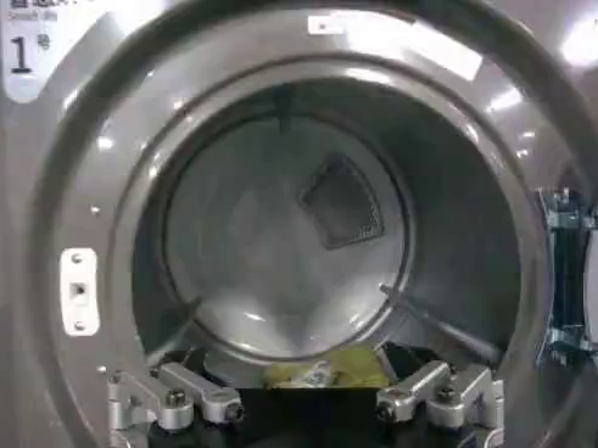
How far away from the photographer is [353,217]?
9.0cm

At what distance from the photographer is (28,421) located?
3.3cm

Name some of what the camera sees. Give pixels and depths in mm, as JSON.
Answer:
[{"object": "yellow-green garment", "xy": [333, 368], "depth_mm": 79}]

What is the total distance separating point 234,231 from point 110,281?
54mm

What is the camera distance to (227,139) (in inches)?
3.32

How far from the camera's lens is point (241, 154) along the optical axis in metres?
0.086

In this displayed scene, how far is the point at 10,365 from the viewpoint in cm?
3.3

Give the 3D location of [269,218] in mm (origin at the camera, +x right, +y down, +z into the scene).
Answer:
(-7, -1, 89)

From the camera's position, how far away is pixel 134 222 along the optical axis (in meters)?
0.035

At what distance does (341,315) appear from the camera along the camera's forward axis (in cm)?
9.0

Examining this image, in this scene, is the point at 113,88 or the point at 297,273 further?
the point at 297,273

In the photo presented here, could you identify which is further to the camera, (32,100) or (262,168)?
(262,168)

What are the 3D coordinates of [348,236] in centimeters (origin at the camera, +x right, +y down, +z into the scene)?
(1.1, 0.3, 9.0)

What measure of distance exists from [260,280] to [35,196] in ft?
0.200

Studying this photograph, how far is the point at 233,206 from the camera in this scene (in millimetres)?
87

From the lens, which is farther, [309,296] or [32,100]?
[309,296]

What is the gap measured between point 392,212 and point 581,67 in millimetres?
54
